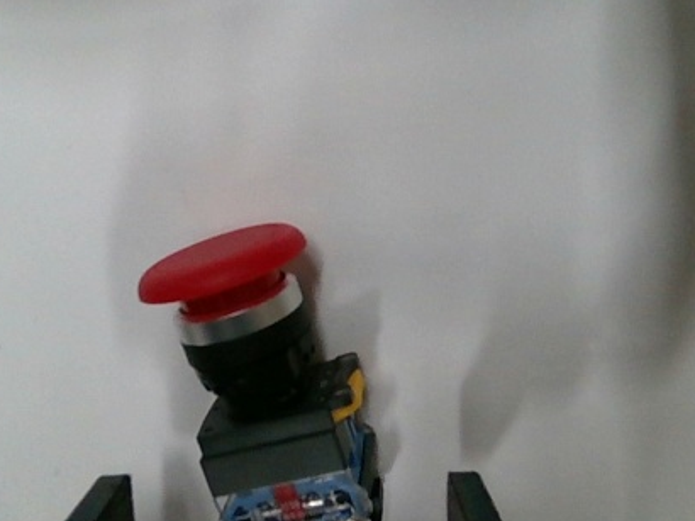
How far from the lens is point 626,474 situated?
0.16 metres

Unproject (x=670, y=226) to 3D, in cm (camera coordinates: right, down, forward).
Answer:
(7.3, -0.8, 14.9)

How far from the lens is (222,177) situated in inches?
6.21

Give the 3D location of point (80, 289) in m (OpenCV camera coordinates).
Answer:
(-0.069, 0.007, 0.169)

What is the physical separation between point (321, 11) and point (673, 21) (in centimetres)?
7.6

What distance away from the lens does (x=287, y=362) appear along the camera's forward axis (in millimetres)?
139

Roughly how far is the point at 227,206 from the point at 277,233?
0.02 m

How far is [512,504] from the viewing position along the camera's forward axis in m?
0.17

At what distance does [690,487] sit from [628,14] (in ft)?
0.37

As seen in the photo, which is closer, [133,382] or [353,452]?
[353,452]

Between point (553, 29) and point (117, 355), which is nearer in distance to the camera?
point (553, 29)

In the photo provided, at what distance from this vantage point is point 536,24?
0.14 m

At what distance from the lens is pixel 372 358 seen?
0.539 feet

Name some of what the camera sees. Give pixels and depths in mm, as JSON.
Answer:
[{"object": "open white drawer", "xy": [499, 187], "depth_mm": 151}, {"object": "red button", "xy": [253, 357], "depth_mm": 135}]

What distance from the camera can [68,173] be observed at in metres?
0.16

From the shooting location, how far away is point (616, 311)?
0.509ft

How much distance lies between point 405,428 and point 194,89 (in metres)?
0.10
